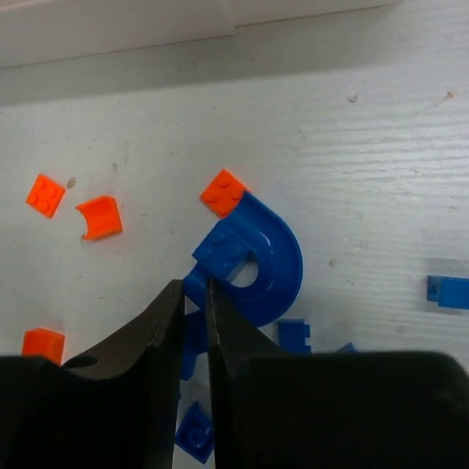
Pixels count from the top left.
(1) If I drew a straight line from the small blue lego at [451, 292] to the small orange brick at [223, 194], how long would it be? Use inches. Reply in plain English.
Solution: The straight-line distance between the small blue lego at [451, 292] and the small orange brick at [223, 194] is 3.5 inches.
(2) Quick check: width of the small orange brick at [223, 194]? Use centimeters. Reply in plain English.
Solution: The true width of the small orange brick at [223, 194] is 1.6 centimeters.
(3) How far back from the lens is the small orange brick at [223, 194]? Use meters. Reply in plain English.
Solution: The camera is separated from the small orange brick at [223, 194] by 0.159 meters.
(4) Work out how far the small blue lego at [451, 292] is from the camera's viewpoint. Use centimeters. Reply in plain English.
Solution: The small blue lego at [451, 292] sits 12.2 centimeters from the camera.
